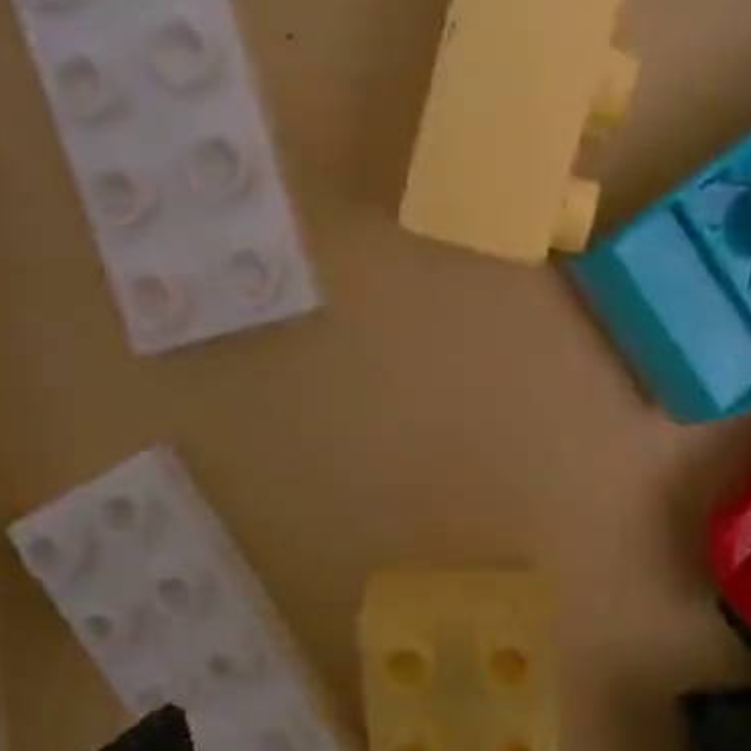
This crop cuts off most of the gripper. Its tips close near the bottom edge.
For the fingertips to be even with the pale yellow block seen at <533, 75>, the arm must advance 4cm.
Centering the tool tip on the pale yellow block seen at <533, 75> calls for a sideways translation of 1cm to the right.
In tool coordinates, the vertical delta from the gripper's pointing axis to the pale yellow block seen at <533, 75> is 7cm up.
